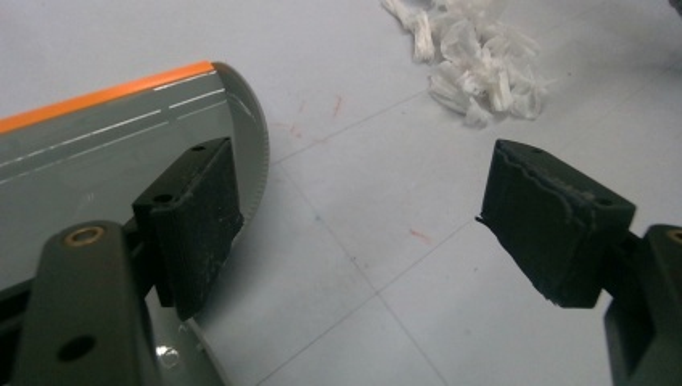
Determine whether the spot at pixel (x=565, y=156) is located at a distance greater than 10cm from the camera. Yes
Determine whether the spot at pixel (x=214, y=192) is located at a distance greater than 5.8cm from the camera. Yes
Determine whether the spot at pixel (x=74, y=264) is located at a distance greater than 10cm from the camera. No
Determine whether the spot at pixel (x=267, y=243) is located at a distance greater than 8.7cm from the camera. Yes
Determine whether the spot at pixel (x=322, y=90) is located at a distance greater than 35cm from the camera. No
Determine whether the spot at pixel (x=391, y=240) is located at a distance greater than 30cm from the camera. No
